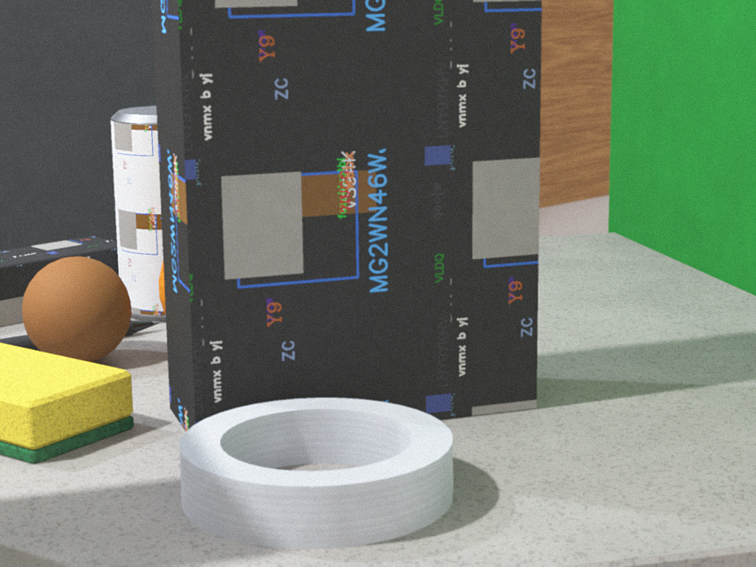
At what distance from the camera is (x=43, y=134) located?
1.350 metres

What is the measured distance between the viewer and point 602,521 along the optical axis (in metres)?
0.548

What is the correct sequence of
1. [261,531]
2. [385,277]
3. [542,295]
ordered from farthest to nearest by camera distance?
1. [542,295]
2. [385,277]
3. [261,531]

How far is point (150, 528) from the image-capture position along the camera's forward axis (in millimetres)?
546

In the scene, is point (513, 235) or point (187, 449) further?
point (513, 235)

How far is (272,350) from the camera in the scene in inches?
25.03

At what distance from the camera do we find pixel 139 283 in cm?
85.4

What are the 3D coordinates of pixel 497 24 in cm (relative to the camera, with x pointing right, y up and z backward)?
(5.2, 11.4, -63.9)

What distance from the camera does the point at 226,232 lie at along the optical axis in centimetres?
61.8

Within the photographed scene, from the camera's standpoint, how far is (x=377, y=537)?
53.1 centimetres

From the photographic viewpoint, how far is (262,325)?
63.2 cm

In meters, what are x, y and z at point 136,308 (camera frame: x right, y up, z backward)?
(-0.143, -0.015, -0.859)

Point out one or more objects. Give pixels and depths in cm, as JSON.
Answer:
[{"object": "ball", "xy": [77, 309], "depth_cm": 74.1}]

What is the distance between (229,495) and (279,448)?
0.261 ft

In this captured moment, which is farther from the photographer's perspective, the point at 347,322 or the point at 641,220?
the point at 641,220

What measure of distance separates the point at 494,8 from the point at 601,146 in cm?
518.0

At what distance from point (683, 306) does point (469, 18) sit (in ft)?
1.037

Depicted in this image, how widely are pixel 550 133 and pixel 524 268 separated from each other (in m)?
4.905
